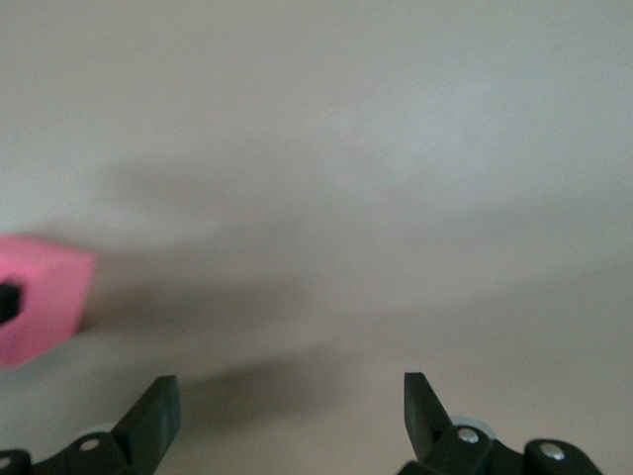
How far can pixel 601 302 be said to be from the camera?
0.29m

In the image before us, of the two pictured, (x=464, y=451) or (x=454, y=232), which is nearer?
(x=464, y=451)

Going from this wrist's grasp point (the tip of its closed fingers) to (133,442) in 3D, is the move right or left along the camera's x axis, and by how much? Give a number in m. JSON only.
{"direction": "left", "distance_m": 0.044}

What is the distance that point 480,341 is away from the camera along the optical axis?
289 millimetres

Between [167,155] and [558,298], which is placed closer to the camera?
[167,155]

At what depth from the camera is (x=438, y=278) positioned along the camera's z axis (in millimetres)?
284

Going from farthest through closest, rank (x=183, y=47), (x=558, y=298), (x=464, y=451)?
1. (x=558, y=298)
2. (x=183, y=47)
3. (x=464, y=451)

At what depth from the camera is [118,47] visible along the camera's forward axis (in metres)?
0.26

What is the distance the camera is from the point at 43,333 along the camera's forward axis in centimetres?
23.5

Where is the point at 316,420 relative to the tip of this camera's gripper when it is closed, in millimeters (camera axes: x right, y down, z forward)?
(9, 76, 123)

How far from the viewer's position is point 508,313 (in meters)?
0.29

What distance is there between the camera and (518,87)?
0.28 meters

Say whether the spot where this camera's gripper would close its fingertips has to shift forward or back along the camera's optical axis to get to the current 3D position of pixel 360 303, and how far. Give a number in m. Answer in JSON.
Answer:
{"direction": "forward", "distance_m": 0.119}

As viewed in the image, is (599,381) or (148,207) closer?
(148,207)

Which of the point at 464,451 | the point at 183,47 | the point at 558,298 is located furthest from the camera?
the point at 558,298

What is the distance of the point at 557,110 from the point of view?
0.28 metres

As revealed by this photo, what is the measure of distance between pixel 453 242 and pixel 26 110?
316 mm

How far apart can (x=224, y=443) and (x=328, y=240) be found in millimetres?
171

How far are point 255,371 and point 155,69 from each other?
0.743ft

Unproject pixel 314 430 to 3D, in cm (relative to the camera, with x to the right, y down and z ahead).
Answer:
(-0.4, 14.5, 28.7)

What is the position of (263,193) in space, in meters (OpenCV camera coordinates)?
(-0.040, -0.033, 0.274)

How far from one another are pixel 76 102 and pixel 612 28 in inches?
15.30

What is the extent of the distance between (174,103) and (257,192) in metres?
0.09

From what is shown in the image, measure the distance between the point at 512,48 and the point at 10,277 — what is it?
36.0 cm

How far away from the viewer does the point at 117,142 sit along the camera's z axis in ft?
0.87

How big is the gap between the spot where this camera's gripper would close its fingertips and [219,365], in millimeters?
136

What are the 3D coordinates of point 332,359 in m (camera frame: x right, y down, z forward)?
(0.010, 0.090, 0.284)
